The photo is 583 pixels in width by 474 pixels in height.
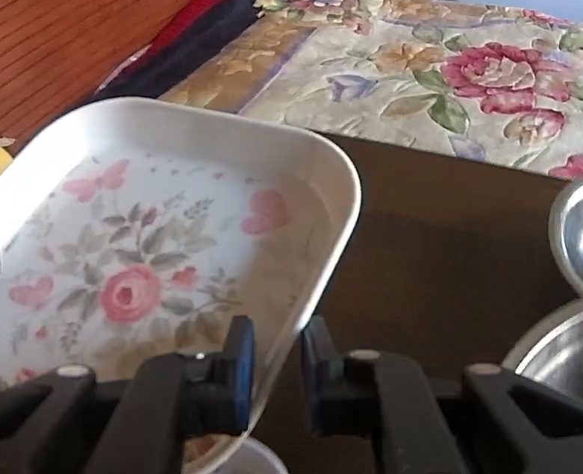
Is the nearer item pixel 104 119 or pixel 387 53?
pixel 104 119

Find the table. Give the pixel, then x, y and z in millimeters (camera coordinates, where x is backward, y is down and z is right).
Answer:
[433, 234], at (-359, -1, 94)

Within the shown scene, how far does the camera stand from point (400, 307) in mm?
321

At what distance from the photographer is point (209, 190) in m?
0.20

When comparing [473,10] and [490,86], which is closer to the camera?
[490,86]

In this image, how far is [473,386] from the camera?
87 mm

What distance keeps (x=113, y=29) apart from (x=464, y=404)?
1115 mm

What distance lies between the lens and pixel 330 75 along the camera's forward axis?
1048 mm

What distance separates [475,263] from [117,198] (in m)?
0.23

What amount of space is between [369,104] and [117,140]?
80.6 centimetres

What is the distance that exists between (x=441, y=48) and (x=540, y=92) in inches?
10.23

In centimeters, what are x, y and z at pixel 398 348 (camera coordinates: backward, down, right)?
(-30.2, 6.2, 6.0)

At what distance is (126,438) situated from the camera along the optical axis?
7.1 centimetres

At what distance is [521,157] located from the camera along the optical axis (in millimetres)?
819

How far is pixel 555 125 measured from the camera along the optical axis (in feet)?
2.84

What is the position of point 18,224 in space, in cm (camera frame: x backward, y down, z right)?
(-19.9, -0.4, -10.7)

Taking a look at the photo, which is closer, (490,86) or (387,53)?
(490,86)

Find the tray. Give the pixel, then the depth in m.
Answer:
(156, 234), 0.192 m

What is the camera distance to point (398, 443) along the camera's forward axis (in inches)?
2.76
